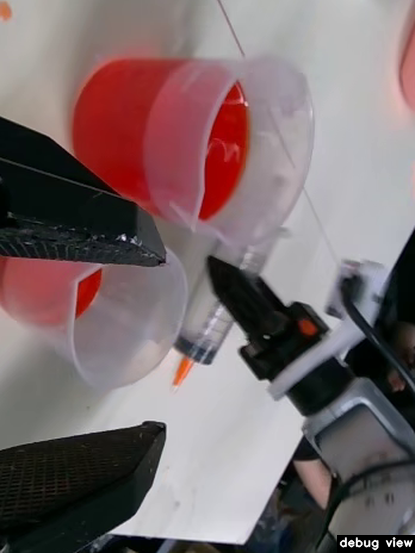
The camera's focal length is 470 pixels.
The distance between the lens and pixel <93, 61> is 27.5 centimetres.
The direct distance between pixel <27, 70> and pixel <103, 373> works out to 16.4 centimetres.
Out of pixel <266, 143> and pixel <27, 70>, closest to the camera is pixel <27, 70>.
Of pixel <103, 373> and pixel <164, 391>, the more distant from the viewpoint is pixel <164, 391>.
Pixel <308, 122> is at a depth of 27.1 centimetres.
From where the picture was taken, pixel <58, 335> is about 22.9 centimetres away.
